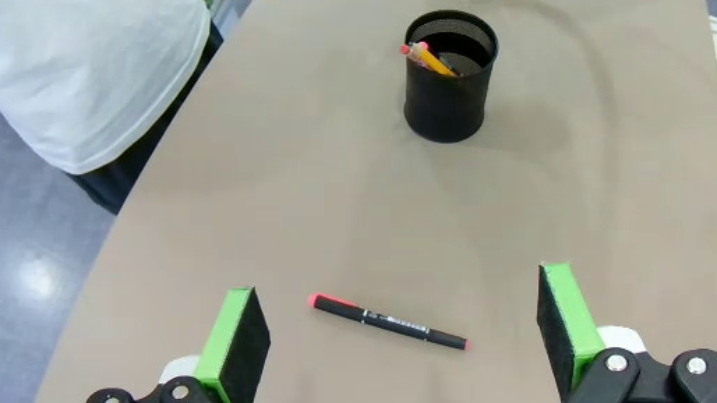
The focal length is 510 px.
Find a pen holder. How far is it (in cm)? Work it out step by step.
Location: (444, 103)
Opposite edges: (451, 10), (451, 141)
Size in the image = 141 - 10 = 131 px
Real size ≈ 12.6 cm
Depth = focal length · real size / size in the image = 510 · 12.6 / 131 = 49.1 cm
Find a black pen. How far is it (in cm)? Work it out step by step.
Location: (321, 301)
Opposite edges: (309, 298), (467, 346)
Size in the image = √((467 - 309)² + (346 - 298)²) = 165 px
Real size ≈ 13.5 cm
Depth = focal length · real size / size in the image = 510 · 13.5 / 165 = 41.7 cm
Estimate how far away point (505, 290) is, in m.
0.41
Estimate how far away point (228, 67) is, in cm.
55.9
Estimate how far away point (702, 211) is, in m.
0.45
